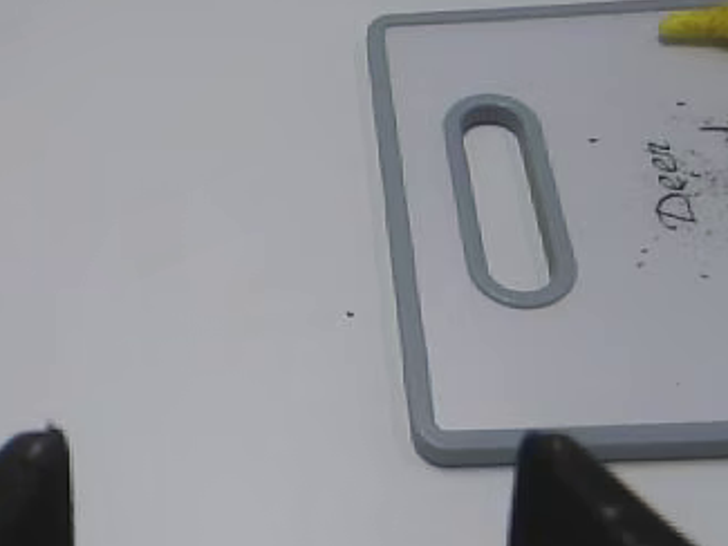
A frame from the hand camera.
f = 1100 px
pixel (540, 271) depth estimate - 42.9 centimetres.
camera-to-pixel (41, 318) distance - 41.6 centimetres.
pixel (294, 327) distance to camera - 41.5 centimetres.
